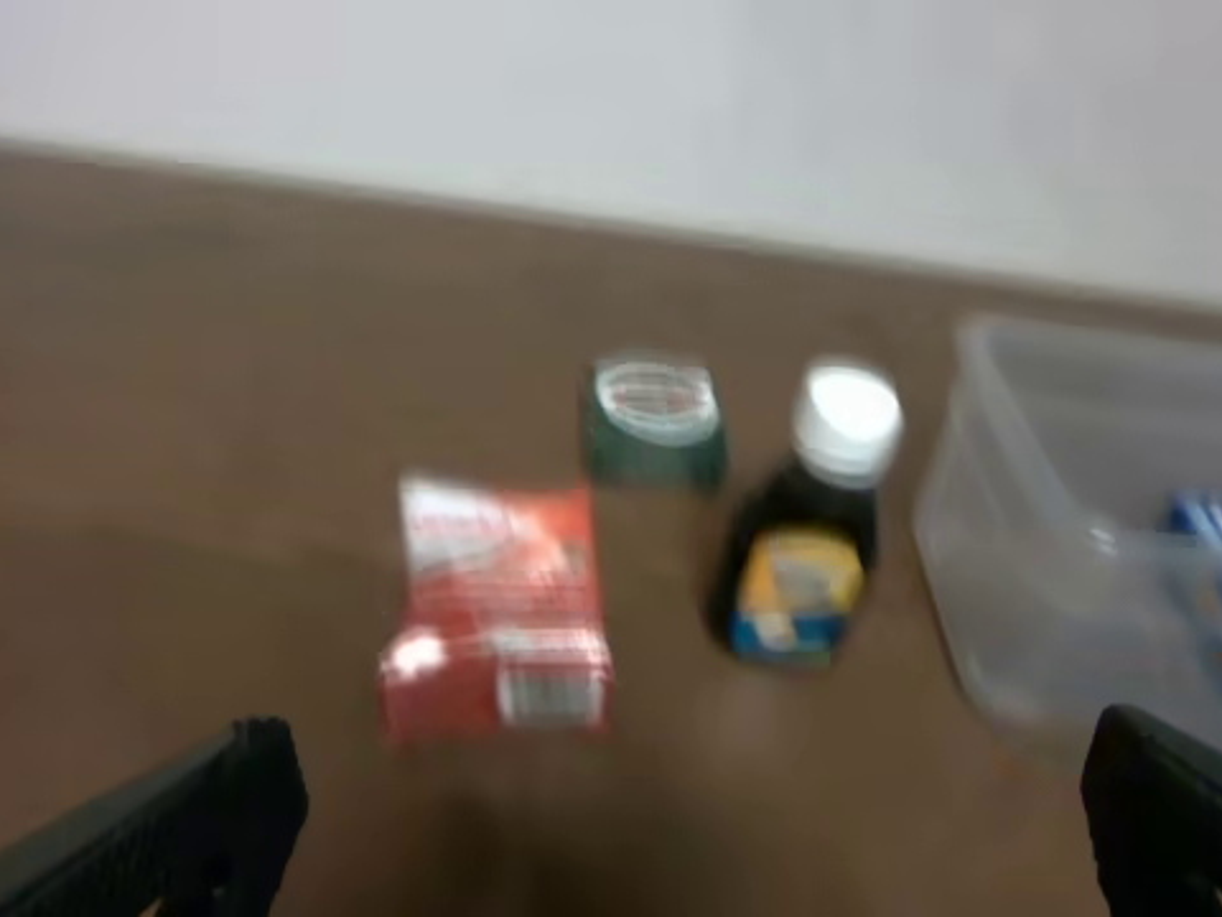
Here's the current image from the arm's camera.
is the white cap thinner than 2 cm across
A: Yes
B: No
B
is the bottle thinner than 2 cm across
A: No
B: Yes
A
Do you think the white cap or the container @ (1106, 421) is closer to the camera?
A: the white cap
B: the container
A
